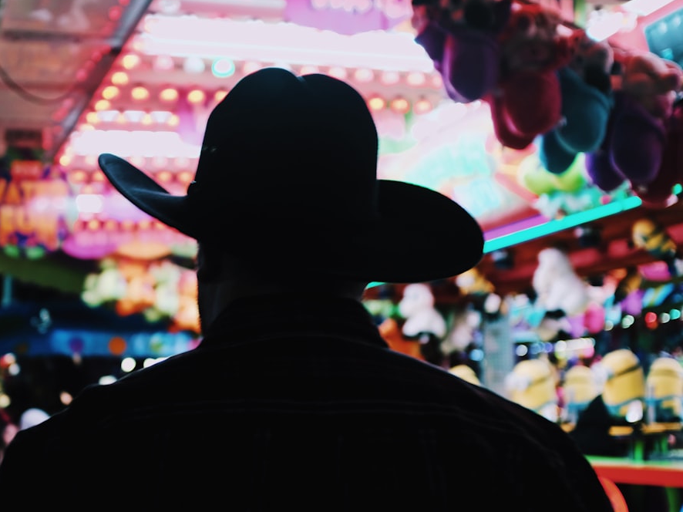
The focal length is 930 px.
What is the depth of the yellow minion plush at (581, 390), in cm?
707.8
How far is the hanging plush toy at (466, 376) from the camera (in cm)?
764.3
